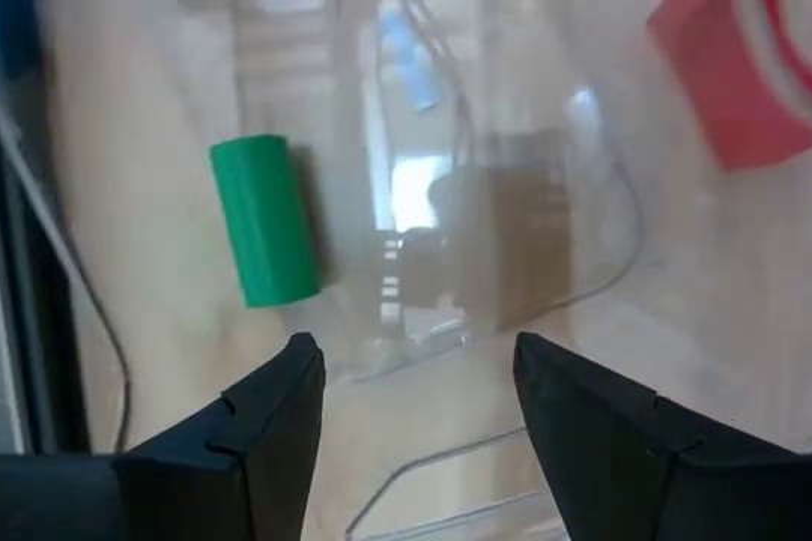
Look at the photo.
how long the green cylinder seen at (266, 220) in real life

0.062 metres

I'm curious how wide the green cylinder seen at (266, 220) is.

0.030 metres

